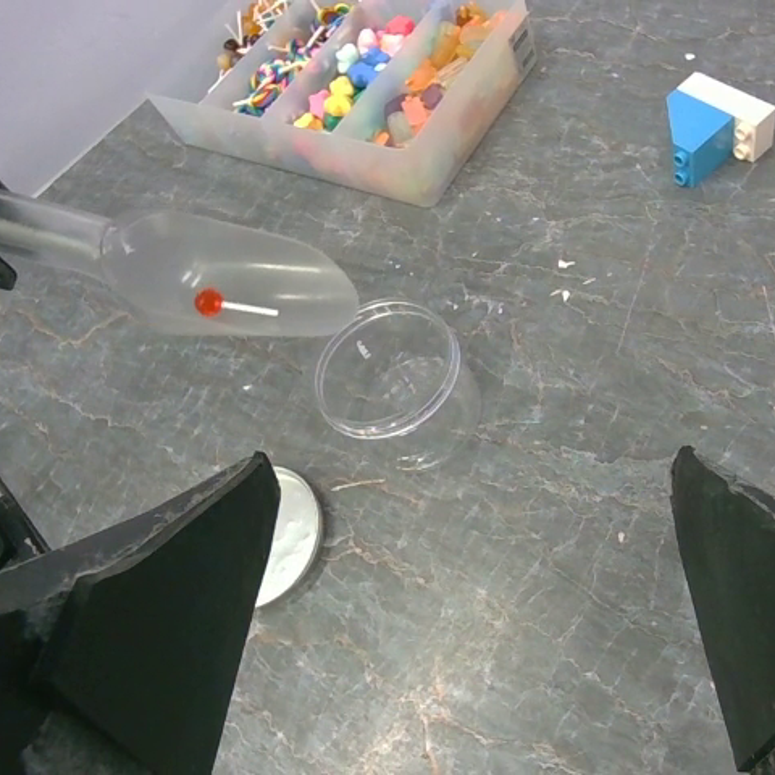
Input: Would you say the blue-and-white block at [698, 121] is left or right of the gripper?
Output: right
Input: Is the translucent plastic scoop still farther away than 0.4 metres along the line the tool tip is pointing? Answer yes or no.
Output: no
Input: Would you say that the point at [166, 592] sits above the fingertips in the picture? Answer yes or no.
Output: no
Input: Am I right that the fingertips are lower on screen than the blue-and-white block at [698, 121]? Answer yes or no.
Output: yes
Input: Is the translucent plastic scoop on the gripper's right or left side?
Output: left
